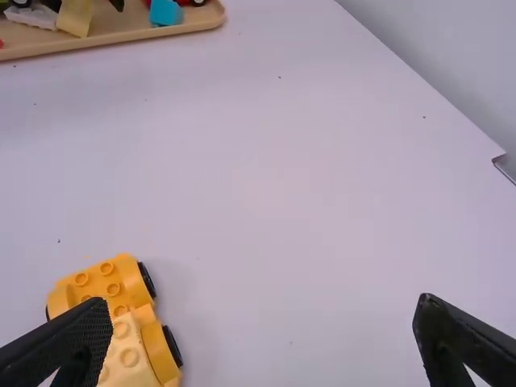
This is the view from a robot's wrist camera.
jaw tips to the pale yellow block at pixel [76, 12] forward along the gripper's pointing direction (centimeters) ... 35.3
TCP centering move for the pale yellow block at pixel [76, 12] (centimeters; use signs: + is left and down) ... [21.6, -10.7]
